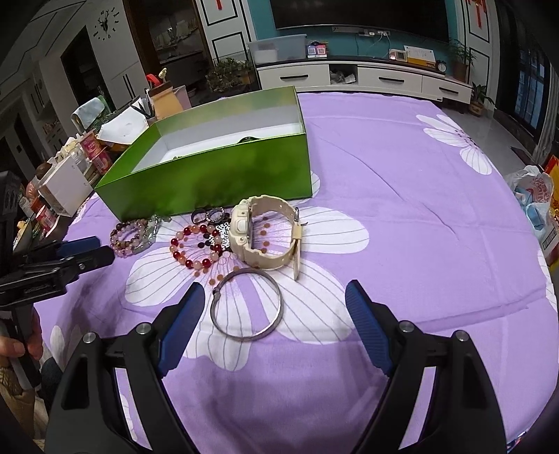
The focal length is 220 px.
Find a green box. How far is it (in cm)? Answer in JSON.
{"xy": [218, 170], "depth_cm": 19.5}
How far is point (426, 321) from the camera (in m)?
0.119
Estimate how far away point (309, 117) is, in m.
0.363
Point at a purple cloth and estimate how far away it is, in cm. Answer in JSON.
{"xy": [410, 212], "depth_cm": 18.6}
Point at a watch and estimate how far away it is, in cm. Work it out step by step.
Position in the image: (243, 231)
Opposite edges: (229, 230), (300, 240)
Size in pixels = √((300 − 229)² + (240 − 230)²) = 72 px
Actual size ≈ 5.6 cm
Depth = focal length × actual size ÷ size in pixels = 220 × 5.6 ÷ 72 = 17.1 cm
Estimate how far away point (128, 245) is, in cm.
21.7
